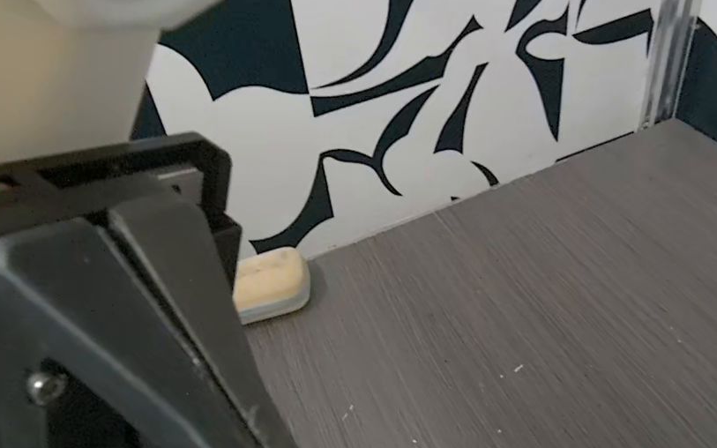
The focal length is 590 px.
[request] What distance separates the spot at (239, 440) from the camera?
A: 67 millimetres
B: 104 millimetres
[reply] B
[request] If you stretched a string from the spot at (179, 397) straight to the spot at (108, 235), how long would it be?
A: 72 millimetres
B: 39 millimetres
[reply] B
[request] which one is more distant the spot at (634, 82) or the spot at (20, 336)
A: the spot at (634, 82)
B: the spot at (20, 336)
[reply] A
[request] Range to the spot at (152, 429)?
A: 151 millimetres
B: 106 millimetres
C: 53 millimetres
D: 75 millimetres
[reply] B
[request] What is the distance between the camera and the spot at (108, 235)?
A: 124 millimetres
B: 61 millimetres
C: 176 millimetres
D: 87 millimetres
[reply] A
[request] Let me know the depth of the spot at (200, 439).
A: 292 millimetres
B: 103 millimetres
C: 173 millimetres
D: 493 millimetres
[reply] B
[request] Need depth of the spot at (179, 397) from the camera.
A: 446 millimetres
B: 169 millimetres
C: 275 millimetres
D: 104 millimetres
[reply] D
